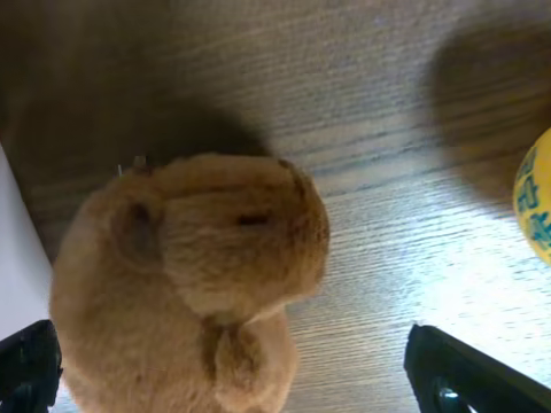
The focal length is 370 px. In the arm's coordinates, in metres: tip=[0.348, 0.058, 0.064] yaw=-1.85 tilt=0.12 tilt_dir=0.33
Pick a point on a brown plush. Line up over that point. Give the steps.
Brown plush: at (193, 251)
Going straight down, the gripper lands at: (238, 324)
Gap right in the image ≈ -0.012 m
Gap up in the image ≈ 0.020 m
Image right, in the arm's axes = (cos(yaw), sin(yaw)) = (cos(-1.85), sin(-1.85)) = (-0.276, -0.961)
Image up, in the arm's axes = (-sin(yaw), cos(yaw)) = (0.961, -0.276)
Move = gap right × image right + gap up × image up = -0.012 × (-0.276, -0.961) + 0.020 × (0.961, -0.276) = (0.023, 0.006) m
New position = tip + move = (0.348, 0.058) + (0.023, 0.006) = (0.371, 0.064) m
Length of the move = √(0.023² + 0.006²) = 0.024 m
Lined up before the move (within 0.02 m)? 0.024 ≥ 0.02, so no
